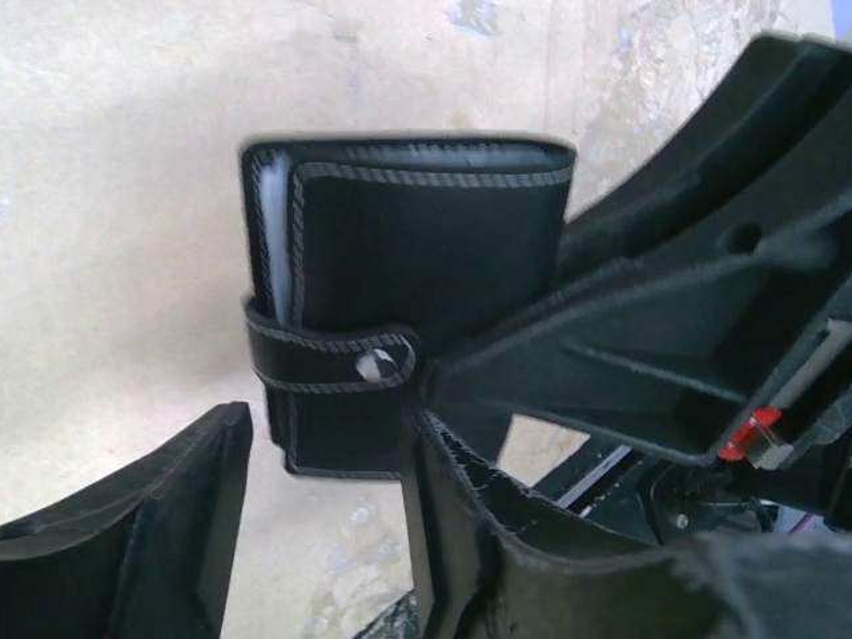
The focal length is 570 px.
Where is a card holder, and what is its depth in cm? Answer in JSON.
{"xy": [406, 226], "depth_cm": 13.2}
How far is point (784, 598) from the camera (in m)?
0.031
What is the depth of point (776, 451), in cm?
15.0
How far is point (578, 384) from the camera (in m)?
0.158
